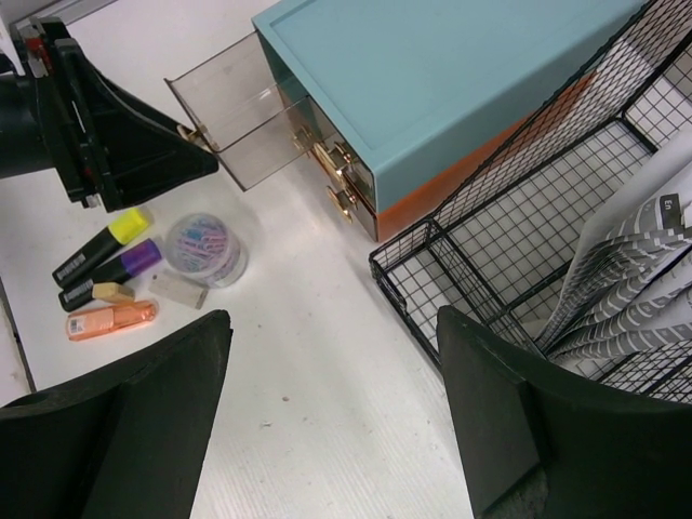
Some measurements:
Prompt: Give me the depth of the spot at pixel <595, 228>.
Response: 7.4 in

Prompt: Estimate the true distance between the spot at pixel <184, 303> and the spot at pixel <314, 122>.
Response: 8.2 in

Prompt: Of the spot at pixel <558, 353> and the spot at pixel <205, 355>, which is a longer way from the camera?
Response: the spot at pixel <558, 353>

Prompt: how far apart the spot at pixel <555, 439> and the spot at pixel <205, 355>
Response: 3.7 in

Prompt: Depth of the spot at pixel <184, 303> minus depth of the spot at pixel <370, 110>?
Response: 4.7 in

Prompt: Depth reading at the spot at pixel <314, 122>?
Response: 13.0 in

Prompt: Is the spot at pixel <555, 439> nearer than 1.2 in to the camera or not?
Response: no

